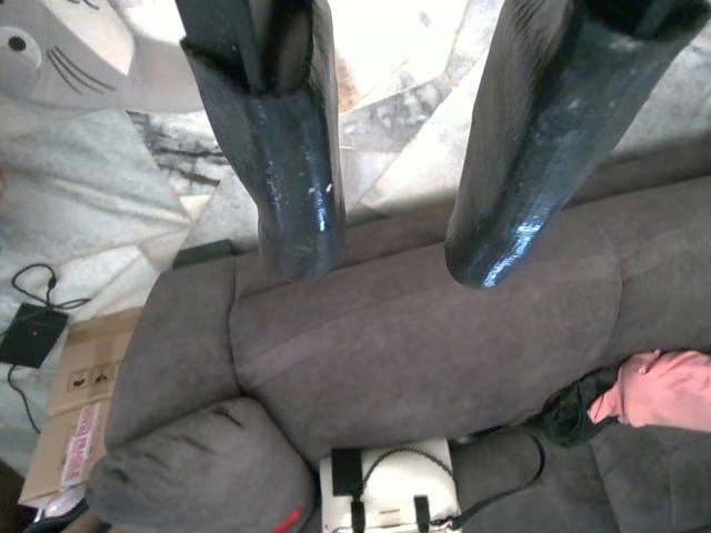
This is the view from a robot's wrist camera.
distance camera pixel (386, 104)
The depth is 0.865 m.
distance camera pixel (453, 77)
The depth is 0.850 m.
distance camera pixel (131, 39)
The depth is 0.663 m.
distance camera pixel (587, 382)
The depth is 0.961 m.
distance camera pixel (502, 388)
The depth is 0.846 m.
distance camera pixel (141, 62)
The depth is 0.676 m.
